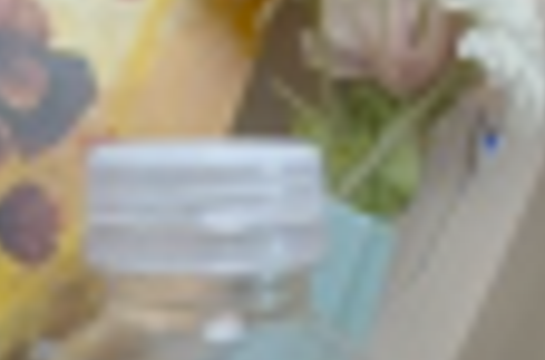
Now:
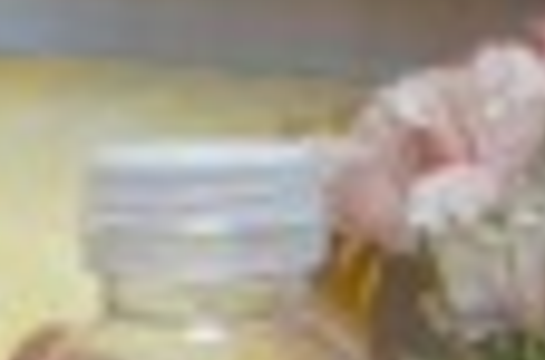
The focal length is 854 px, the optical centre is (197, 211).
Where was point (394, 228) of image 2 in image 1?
out of view
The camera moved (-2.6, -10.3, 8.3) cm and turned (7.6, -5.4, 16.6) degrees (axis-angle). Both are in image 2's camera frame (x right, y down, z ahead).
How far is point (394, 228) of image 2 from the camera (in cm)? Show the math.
Same point in image 1: out of view, so can't triangulate
Depth ≈ 37.9 cm
